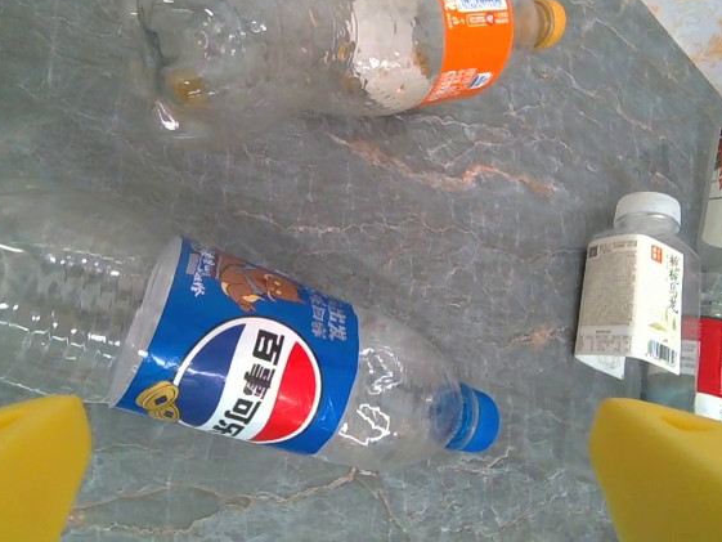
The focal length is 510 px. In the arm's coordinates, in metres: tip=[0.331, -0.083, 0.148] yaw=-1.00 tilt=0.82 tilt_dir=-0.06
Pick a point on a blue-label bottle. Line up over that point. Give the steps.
Blue-label bottle: pixel (274, 361)
Where the gripper would land: (203, 382)
Error right in the picture ~ 0.024 m
Error up in the picture ~ 0.006 m
Picture right, in the arm's axes = (cos(yaw), sin(yaw)) = (cos(-1.00), sin(-1.00)) = (0.540, -0.841)
Picture up, in the arm's axes = (-sin(yaw), cos(yaw)) = (0.841, 0.540)
Move = error right * picture right + error up * picture up = 0.024 * (0.540, -0.841) + 0.006 * (0.841, 0.540) = (0.018, -0.017) m
New position = tip + move = (0.331, -0.083) + (0.018, -0.017) = (0.349, -0.100) m
Length of the move = sqrt(0.018**2 + (-0.017)**2) = 0.025 m
Already lined up (within 0.02 m)? 0.025 >= 0.02, so no
